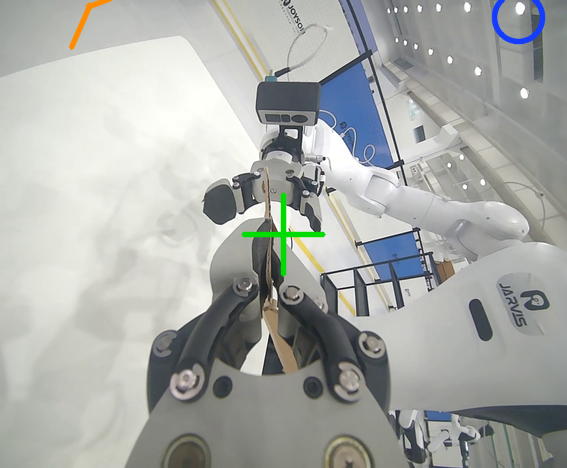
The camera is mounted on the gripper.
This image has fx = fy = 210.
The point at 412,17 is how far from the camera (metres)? 4.30m
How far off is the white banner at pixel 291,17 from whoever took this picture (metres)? 2.09m
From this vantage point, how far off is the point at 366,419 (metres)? 0.05m
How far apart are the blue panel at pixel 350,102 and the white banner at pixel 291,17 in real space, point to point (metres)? 1.10m
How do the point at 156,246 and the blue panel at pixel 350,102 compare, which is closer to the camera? the point at 156,246
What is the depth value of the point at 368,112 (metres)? 2.54m
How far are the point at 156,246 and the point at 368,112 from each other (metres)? 3.05m
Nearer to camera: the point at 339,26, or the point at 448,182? the point at 339,26
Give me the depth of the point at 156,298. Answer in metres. 0.30m
